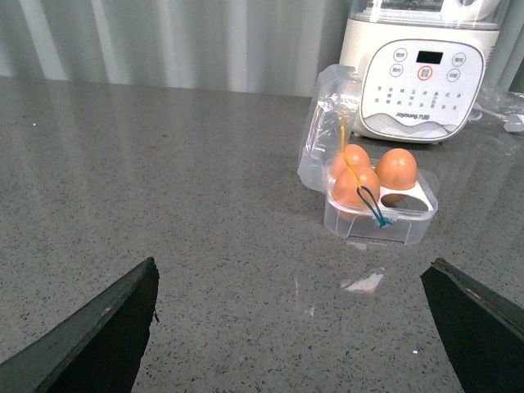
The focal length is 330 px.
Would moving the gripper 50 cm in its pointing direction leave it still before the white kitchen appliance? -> No
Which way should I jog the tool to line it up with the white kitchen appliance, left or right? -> The answer is right.
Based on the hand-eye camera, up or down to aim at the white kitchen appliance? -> That's a move up.
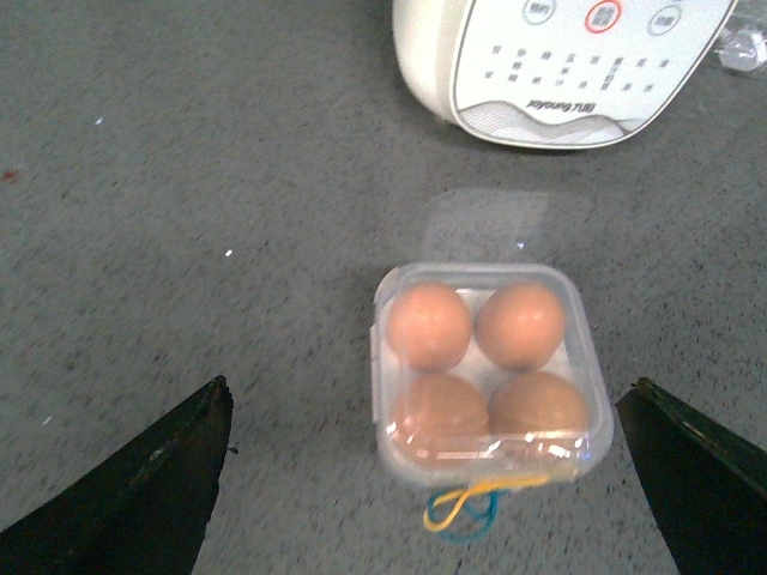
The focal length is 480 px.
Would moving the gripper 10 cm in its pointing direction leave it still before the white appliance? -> Yes
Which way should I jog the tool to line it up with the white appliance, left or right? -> The answer is right.
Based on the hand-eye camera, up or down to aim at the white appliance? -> That's a move up.
